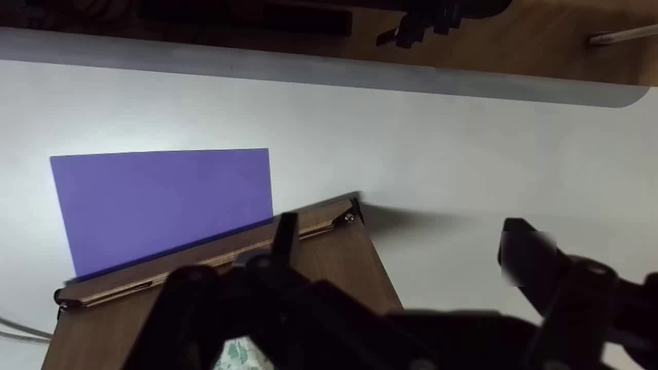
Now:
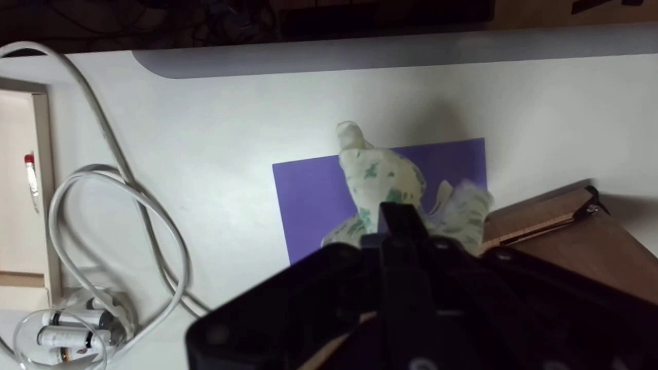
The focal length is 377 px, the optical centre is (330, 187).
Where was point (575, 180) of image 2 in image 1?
[346, 191]
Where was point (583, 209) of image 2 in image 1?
[341, 217]
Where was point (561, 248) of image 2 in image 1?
[318, 250]
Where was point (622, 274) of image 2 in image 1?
[352, 273]
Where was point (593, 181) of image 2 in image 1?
[361, 193]
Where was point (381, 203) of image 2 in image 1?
moved
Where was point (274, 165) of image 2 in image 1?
[52, 158]
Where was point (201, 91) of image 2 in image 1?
out of view
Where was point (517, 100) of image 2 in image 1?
[296, 118]
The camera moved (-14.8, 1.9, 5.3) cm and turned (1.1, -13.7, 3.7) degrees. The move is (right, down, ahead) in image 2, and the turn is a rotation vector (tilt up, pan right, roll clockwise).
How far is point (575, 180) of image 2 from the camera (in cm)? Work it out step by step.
Same point in image 1: (346, 191)
Lens distortion: small
Corrected for the turn = (346, 191) rotated by (-1.1, 13.7, -3.7) degrees = (439, 194)
Parallax in x = 439 − 575 = -136 px
Pixels from centre = 439 − 330 = 109 px
Depth = (focal length × move right − pixels from centre × move ahead) / parallax = (377 × (-14.8) − 109 × 5.3) / (-136) = (-5579.6 − 577.7) / (-136) = -6157.3 / (-136) = 45.3 cm
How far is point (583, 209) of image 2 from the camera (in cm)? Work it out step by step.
Same point in image 1: (341, 217)
Lens distortion: small
Corrected for the turn = (341, 217) rotated by (-1.1, 13.7, -3.7) degrees = (436, 222)
Parallax in x = 436 − 583 = -147 px
Pixels from centre = 436 − 330 = 106 px
Depth = (focal length × move right − pixels from centre × move ahead) / parallax = (377 × (-14.8) − 106 × 5.3) / (-147) = (-5579.6 − 561.8) / (-147) = -6141.4 / (-147) = 41.8 cm
